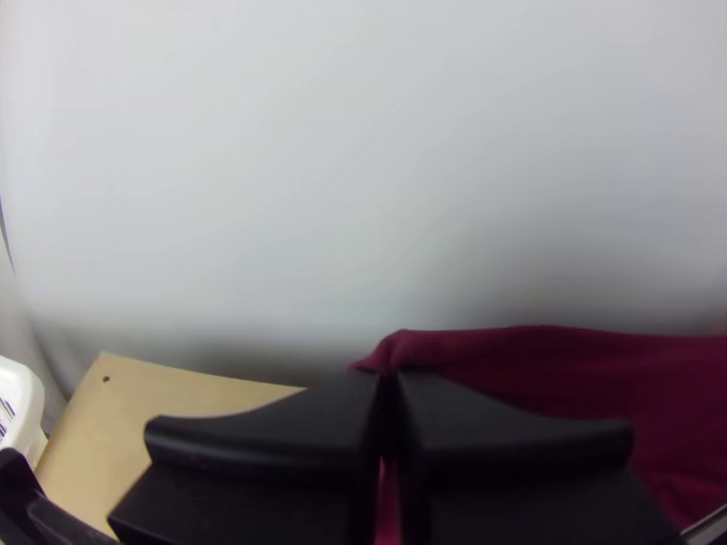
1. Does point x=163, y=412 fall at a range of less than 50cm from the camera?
yes
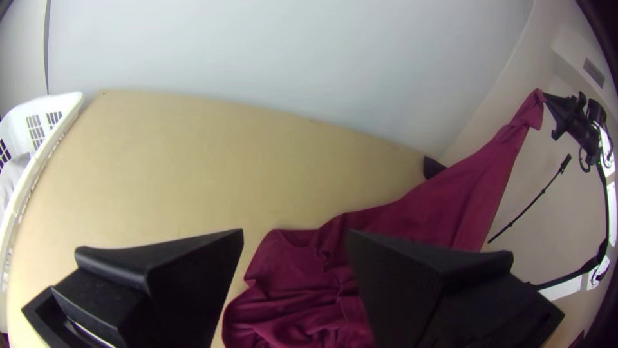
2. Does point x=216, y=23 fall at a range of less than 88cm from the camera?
yes
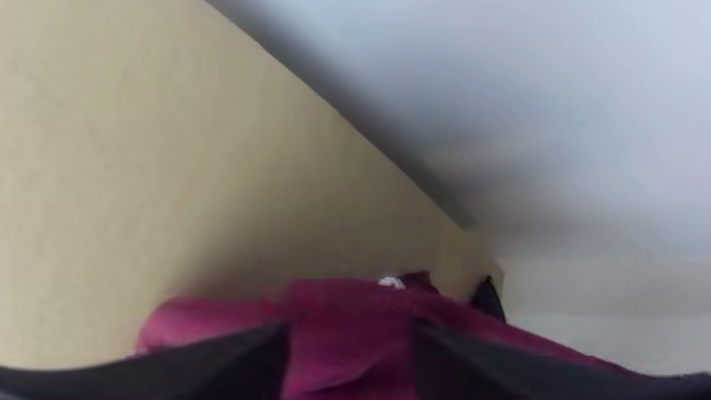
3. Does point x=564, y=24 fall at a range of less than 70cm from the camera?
yes
